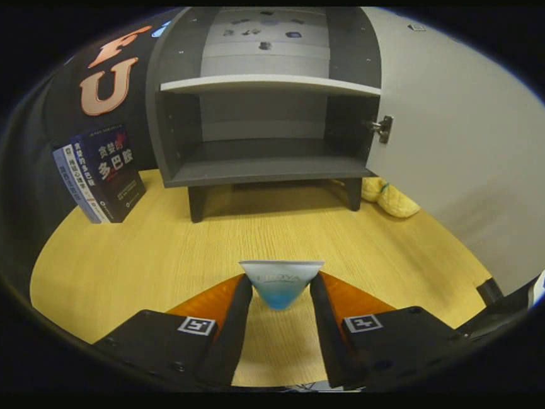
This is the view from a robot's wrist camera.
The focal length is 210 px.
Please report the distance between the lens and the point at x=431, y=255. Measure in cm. 29.8
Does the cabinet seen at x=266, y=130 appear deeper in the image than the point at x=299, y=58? Yes.
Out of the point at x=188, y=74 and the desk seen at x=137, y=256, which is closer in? desk seen at x=137, y=256
